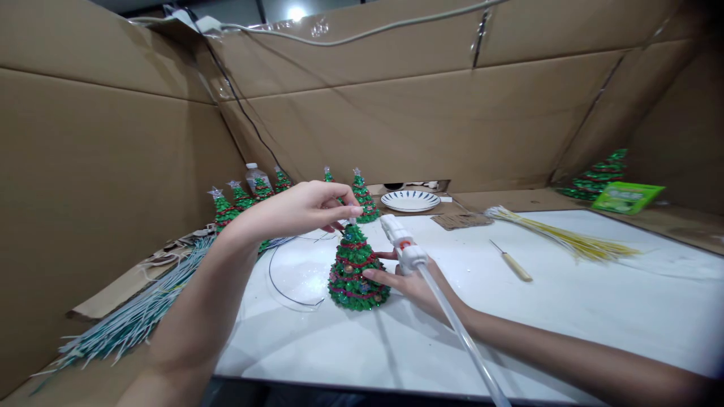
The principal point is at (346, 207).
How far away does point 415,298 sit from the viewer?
0.203 m

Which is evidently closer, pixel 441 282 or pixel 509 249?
pixel 441 282

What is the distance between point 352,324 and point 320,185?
0.839 ft

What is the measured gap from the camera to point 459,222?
44.9cm

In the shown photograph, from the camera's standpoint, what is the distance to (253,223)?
0.138 metres

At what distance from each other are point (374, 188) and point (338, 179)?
0.185 metres

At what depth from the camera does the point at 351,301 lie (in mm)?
258

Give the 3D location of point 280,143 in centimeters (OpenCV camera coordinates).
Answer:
(-22.4, -28.9, 60.9)

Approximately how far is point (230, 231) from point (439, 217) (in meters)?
0.491

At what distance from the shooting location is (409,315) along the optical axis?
0.245m

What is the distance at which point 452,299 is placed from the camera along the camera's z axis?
7.91 inches

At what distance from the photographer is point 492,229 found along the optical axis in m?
0.412

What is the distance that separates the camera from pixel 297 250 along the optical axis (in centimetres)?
41.4

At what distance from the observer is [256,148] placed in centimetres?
61.3

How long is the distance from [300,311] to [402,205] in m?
0.449

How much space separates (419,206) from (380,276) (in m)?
0.405

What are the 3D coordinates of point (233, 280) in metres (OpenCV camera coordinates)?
(-0.109, 0.094, 0.172)

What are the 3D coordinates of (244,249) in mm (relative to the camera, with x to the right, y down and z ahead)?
(-83, 45, 145)

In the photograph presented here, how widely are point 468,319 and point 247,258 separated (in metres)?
0.233
